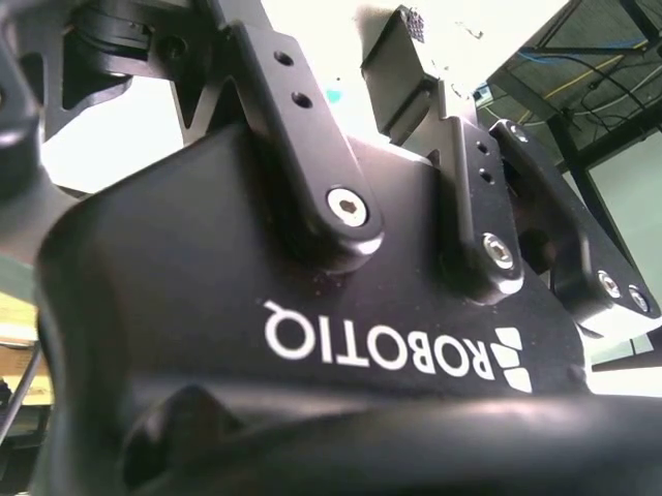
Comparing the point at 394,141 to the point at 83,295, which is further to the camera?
the point at 394,141

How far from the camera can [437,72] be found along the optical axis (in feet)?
0.470

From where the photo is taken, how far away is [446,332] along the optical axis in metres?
0.082

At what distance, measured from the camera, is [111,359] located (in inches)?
2.15

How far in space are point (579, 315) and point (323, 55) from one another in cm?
13.2

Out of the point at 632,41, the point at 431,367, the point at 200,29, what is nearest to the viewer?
the point at 431,367

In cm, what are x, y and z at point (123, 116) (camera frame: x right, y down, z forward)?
(-21.4, -13.6, 42.5)

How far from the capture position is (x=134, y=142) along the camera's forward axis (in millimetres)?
458

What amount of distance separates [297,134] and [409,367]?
49 millimetres

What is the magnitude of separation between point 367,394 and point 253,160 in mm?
50

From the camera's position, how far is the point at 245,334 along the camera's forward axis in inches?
2.49

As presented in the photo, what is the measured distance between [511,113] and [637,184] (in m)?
0.532

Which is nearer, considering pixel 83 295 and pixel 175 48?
pixel 83 295

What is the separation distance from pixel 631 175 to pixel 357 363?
1829 millimetres

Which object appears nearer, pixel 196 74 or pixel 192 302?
pixel 192 302

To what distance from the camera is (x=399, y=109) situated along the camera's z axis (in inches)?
6.03

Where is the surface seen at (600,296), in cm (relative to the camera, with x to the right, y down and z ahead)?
(7.1, 1.3, 10.6)

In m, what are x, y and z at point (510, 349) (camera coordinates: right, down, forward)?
(0.039, 0.022, 0.087)

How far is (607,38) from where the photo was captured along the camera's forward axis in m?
1.305

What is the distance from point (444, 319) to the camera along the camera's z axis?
0.273 ft

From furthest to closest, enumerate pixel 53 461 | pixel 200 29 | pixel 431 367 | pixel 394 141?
pixel 394 141, pixel 200 29, pixel 431 367, pixel 53 461

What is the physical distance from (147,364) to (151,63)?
0.097m

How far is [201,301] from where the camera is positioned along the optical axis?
0.063 meters
